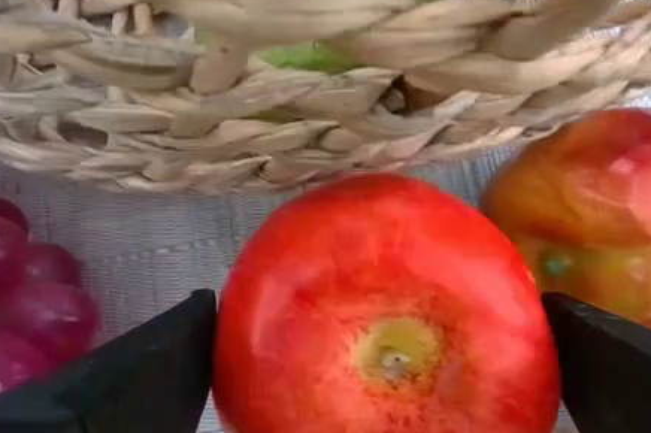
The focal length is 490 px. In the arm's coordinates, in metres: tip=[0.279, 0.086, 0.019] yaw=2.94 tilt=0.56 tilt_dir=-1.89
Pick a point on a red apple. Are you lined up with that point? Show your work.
Red apple: at (388, 372)
Spot straight below the gripper: (389, 310)
Error right in the image ≈ -0.004 m
Error up in the image ≈ -0.011 m
Image right, in the arm's axes = (cos(yaw), sin(yaw)) = (cos(2.94), sin(2.94)) = (-0.980, 0.200)
Image up, in the arm's axes = (-sin(yaw), cos(yaw)) = (-0.200, -0.980)
Move = error right × image right + error up × image up = -0.004 × (-0.980, 0.200) + (-0.011) × (-0.200, -0.980) = (0.006, 0.010) m
New position = tip + move = (0.279, 0.086) + (0.006, 0.010) = (0.285, 0.096) m
Distance to move = √(0.006² + 0.010²) = 0.012 m
Lined up (within 0.02 m)? 0.012 < 0.02, so yes
